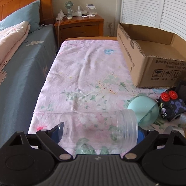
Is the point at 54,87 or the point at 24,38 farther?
the point at 24,38

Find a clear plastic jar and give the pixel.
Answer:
(97,128)

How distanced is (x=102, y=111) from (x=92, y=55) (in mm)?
181

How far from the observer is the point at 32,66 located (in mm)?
457

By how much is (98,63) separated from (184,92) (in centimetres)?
21.0

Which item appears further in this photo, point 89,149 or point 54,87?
point 54,87

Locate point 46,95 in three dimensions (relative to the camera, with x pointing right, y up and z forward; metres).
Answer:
(-0.093, -0.004, 0.211)

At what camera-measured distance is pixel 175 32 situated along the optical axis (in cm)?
47.6

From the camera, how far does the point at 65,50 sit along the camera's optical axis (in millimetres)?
326

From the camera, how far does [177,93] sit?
178mm

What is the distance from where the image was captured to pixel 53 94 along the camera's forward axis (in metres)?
0.211

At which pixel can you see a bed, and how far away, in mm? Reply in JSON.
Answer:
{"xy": [9, 64], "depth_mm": 473}

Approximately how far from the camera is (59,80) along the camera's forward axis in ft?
0.778

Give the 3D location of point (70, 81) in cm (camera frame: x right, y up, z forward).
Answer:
(-4.8, 2.5, 23.3)

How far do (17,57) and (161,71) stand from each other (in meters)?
0.685

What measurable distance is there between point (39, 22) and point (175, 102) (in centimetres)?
128.2

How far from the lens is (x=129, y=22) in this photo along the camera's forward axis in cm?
103.6

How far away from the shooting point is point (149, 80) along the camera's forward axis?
195mm

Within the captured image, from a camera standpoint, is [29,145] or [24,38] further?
[24,38]
